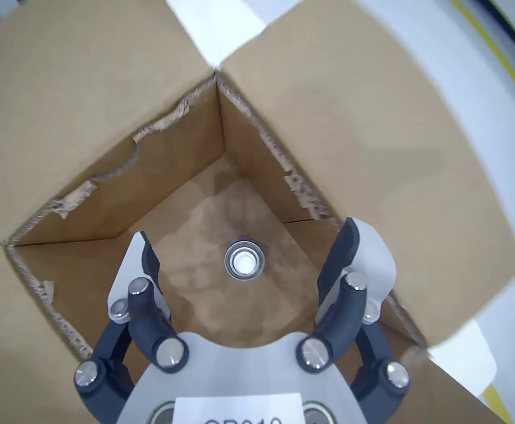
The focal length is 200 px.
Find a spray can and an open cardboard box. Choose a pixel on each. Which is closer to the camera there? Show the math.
Spray can: pixel (245, 263), depth ≈ 20.0 cm
Open cardboard box: pixel (121, 100), depth ≈ 14.8 cm
Depths: 14.8 < 20.0
Closer to the camera: open cardboard box
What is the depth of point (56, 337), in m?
0.14
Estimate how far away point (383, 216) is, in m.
0.15
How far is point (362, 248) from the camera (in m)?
0.08
